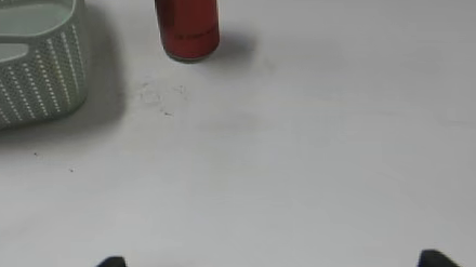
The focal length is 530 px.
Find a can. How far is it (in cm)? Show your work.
Location: (184, 1)
Edges: (154, 6), (217, 0)
Span in the image = sqrt((217 - 154)^2 + (6 - 0)^2) = 63 px
Physical span: about 5.9 cm
Depth = focal length * physical span / span in the image = 530 * 5.9 / 63 = 49.6 cm
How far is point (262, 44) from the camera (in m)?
0.548
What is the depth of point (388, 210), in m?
0.405
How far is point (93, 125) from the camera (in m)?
0.478
